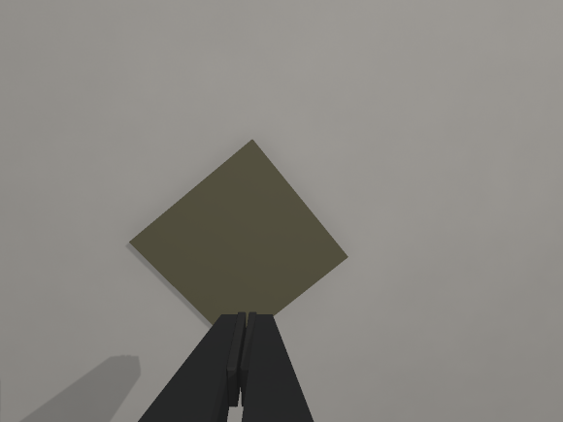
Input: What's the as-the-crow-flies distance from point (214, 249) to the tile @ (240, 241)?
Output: 1.6 cm
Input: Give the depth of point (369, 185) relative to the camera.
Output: 19.7 cm
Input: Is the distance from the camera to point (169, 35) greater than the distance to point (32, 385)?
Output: No
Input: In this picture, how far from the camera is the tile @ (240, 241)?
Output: 19.2 cm
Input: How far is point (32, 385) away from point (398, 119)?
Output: 27.3 cm
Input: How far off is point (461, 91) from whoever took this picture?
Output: 19.1 cm
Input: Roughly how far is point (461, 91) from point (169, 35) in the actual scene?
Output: 16.5 cm
